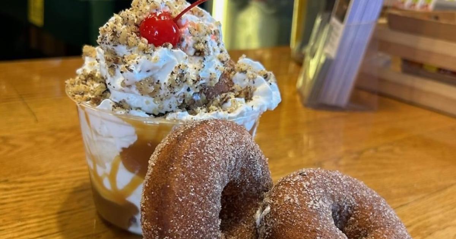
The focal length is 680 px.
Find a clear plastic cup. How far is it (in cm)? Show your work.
Position in the image: (125, 158)
Edges: (92, 189), (258, 113)
Apparent size = √((258 - 92)² + (189 - 113)²) = 183 px
Real size ≈ 11.0 cm
Depth = focal length · real size / apparent size = 680 · 11.0 / 183 = 40.9 cm
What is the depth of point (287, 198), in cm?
37.3
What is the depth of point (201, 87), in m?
0.42
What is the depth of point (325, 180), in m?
0.39
